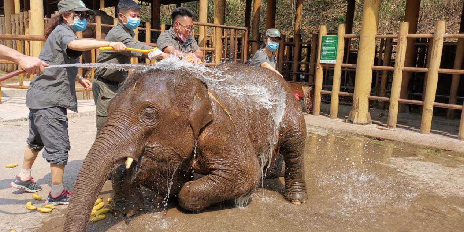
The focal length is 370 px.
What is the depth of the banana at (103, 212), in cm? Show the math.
Opposite edges: (95, 213), (110, 209)
Real span ≈ 15.2 cm
Apparent span = √((110 - 95)² + (213 - 209)²) = 16 px
Distance = focal length · real span / apparent span = 370 · 15.2 / 16 = 351.5 cm
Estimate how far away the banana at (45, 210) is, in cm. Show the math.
Opposite edges: (36, 209), (52, 210)
Real span ≈ 14.6 cm
Apparent span = √((52 - 36)² + (210 - 209)²) = 16 px
Distance = focal length · real span / apparent span = 370 · 14.6 / 16 = 337.6 cm
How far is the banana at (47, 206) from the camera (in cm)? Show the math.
Opposite edges: (41, 206), (55, 207)
Real span ≈ 13.1 cm
Apparent span = √((55 - 41)² + (207 - 206)²) = 14 px
Distance = focal length · real span / apparent span = 370 · 13.1 / 14 = 346.2 cm
